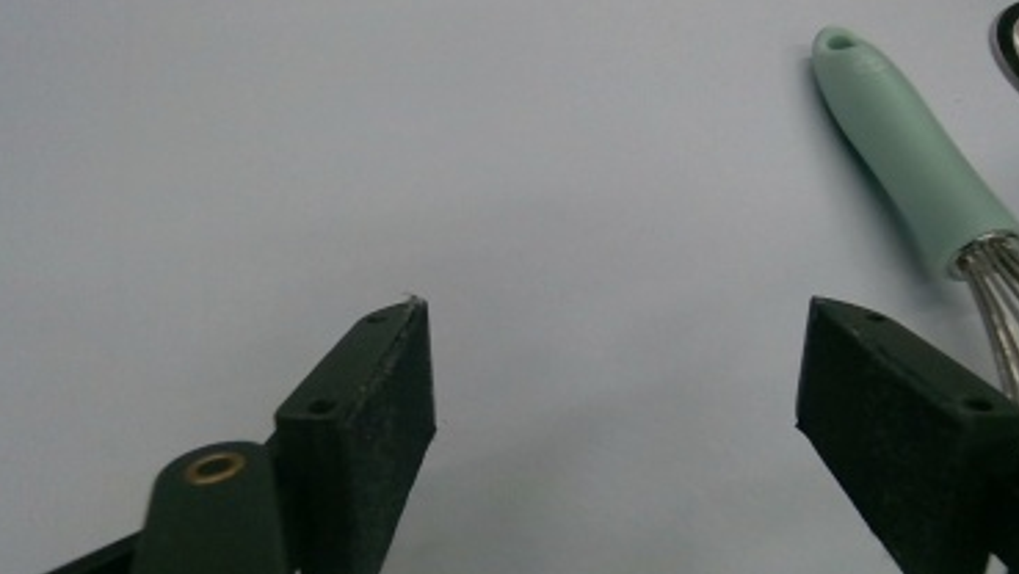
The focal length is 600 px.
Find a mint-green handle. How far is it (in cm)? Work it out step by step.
Pixel: (951, 208)
Edge pixels: (876, 173), (939, 124)
Apparent size = √((939 − 876)² + (173 − 124)²) = 80 px
True size ≈ 2.4 cm
Depth = focal length × true size ÷ apparent size = 600 × 2.4 ÷ 80 = 18.0 cm
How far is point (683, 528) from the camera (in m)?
0.13
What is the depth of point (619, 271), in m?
0.17
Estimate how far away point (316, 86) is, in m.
0.21
